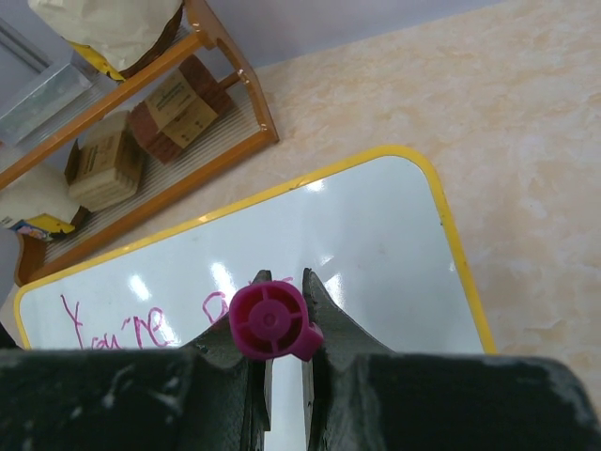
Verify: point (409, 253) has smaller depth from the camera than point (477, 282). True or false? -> true
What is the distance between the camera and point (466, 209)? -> 34.7 centimeters
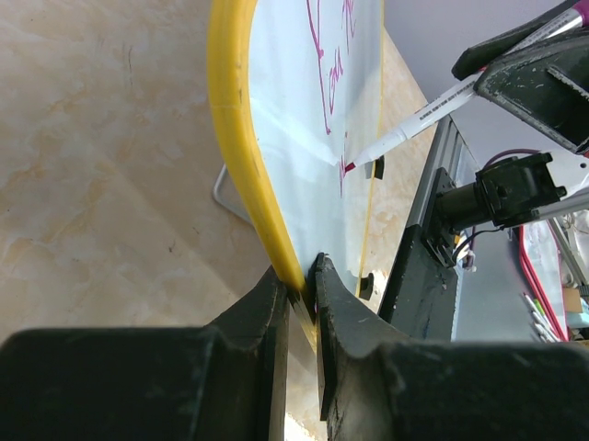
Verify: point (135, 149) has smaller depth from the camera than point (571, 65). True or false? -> false
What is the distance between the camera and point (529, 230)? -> 90.2 centimeters
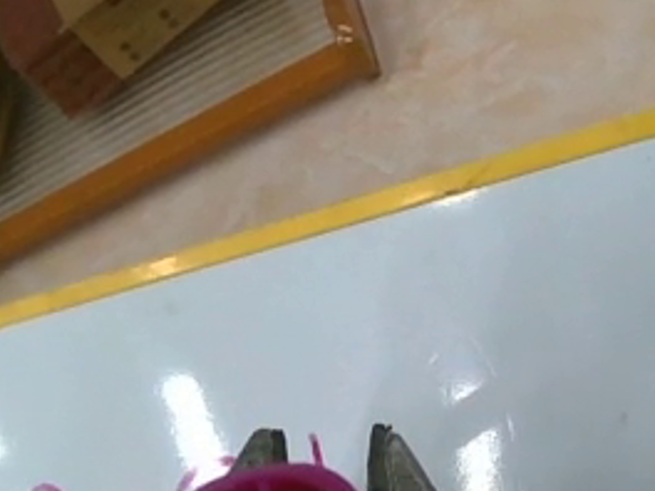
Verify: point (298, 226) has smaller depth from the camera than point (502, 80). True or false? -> true
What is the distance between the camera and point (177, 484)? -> 23.4 centimeters
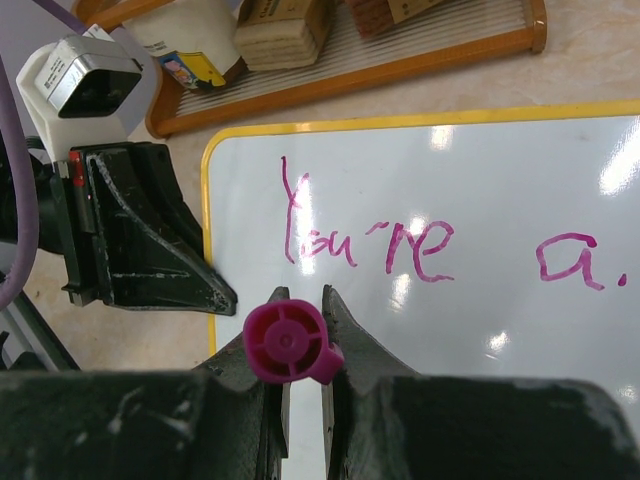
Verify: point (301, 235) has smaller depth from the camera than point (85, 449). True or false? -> false
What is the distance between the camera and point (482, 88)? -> 39.3 centimeters
